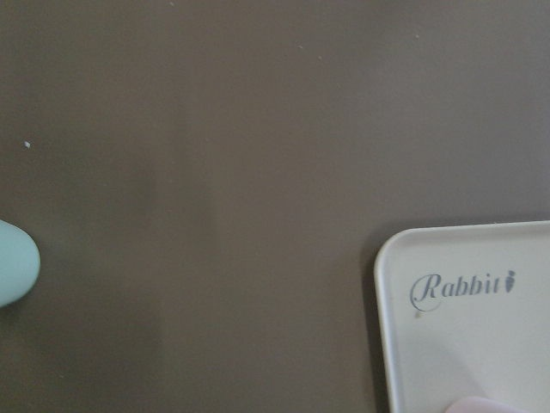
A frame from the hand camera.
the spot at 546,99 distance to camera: 342 millimetres
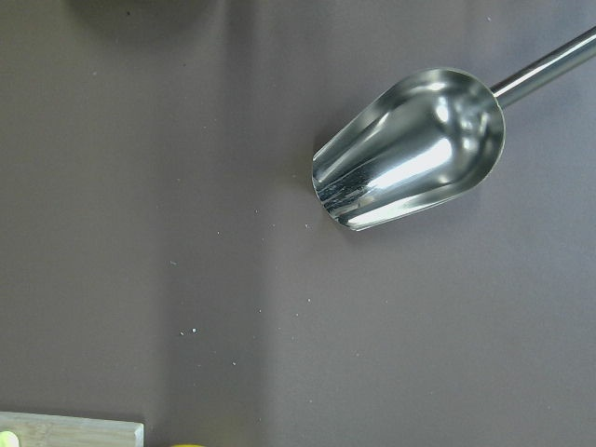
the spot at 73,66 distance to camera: 368 millimetres
